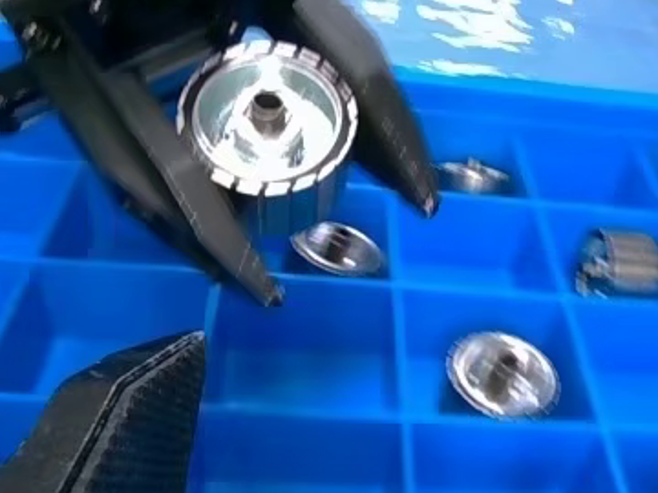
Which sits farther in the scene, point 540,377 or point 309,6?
point 540,377

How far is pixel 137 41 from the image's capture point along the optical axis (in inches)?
6.86

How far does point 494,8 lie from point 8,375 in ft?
1.328

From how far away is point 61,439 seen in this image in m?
0.069

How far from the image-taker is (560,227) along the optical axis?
25.8cm

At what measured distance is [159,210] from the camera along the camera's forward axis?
0.140 meters

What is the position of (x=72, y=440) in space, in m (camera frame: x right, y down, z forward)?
(-0.024, 0.018, 0.069)

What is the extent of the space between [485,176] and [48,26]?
0.173 m

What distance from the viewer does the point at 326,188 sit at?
0.148m

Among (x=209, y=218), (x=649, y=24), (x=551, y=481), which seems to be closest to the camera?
(x=209, y=218)

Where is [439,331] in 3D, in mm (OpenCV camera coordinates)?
(35, 27, 227)

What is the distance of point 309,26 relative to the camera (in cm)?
16.4

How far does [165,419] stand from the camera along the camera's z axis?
0.087 m

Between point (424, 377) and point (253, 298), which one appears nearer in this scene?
point (253, 298)

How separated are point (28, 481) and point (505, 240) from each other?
0.220 m

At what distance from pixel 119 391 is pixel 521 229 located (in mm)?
206

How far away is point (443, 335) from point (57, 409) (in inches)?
6.58

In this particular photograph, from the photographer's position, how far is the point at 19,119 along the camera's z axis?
6.67 inches

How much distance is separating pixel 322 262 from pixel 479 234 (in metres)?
0.063

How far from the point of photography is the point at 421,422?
7.12 inches

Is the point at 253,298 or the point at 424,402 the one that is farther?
the point at 424,402

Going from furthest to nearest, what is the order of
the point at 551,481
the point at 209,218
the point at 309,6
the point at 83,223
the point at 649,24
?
the point at 649,24, the point at 83,223, the point at 551,481, the point at 309,6, the point at 209,218

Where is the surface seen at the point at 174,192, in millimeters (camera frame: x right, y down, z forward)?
(-29, -10, 138)
